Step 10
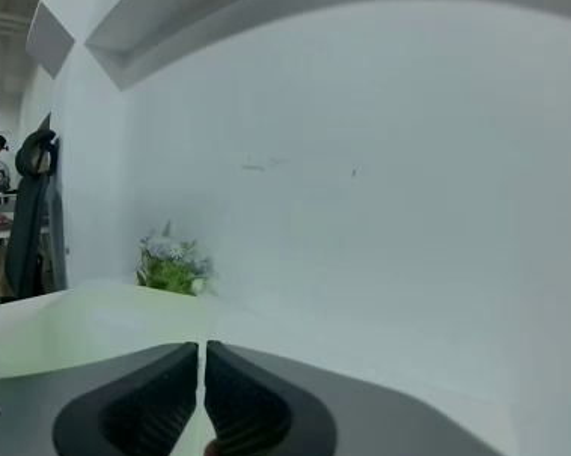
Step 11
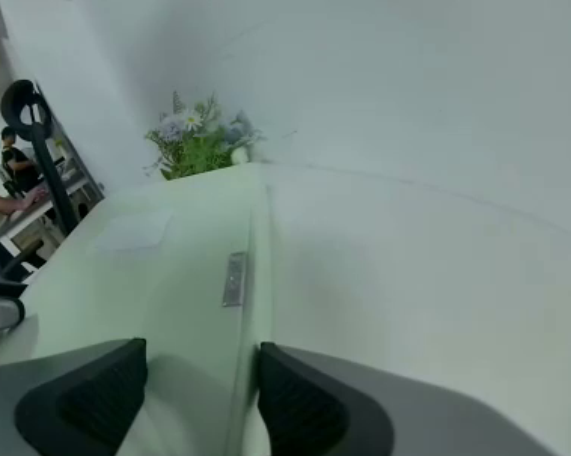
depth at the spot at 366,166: 27.3 centimeters.
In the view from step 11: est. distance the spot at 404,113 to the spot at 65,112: 75.2 centimeters.
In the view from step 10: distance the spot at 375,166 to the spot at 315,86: 15.5 centimeters.
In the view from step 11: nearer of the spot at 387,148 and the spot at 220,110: The spot at 387,148.
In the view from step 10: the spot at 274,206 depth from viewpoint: 39.0 centimeters.
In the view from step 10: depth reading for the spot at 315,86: 34.1 centimeters.
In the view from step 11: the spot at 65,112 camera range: 39.2 centimeters.
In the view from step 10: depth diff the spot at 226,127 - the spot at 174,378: 34.2 centimeters.
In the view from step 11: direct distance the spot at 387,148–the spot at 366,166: 3.4 centimeters.
